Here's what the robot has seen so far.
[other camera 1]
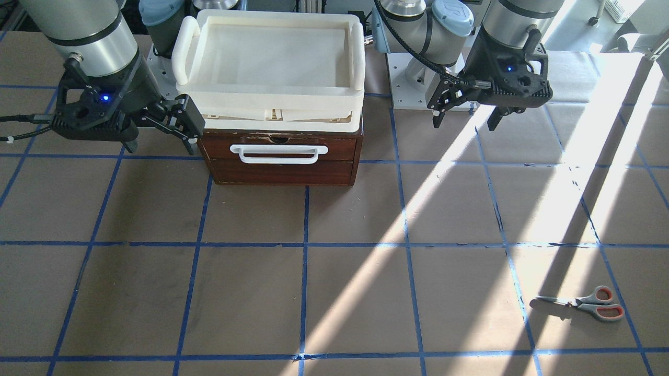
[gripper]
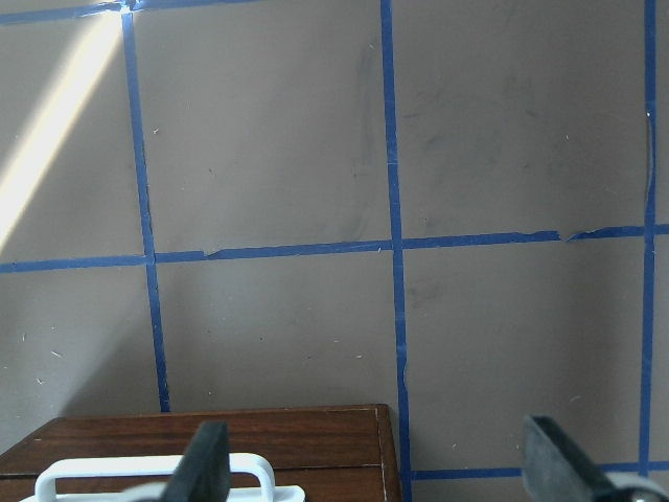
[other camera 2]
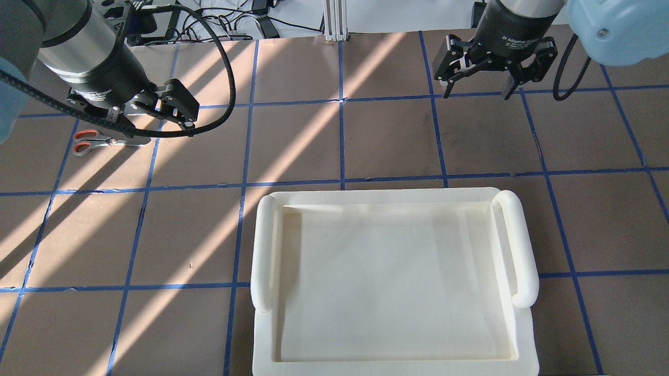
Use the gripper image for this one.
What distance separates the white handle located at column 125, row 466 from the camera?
0.328 meters
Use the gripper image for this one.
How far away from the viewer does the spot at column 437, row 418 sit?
0.483 meters
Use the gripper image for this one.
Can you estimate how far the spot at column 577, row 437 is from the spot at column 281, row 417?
0.292 meters
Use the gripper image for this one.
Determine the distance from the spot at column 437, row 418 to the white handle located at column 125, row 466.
0.289 meters
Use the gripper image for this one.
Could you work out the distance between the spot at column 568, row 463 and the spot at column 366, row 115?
0.380 meters
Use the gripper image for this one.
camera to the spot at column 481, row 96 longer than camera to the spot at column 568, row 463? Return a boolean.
true
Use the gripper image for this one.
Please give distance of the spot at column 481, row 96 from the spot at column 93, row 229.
0.392 meters
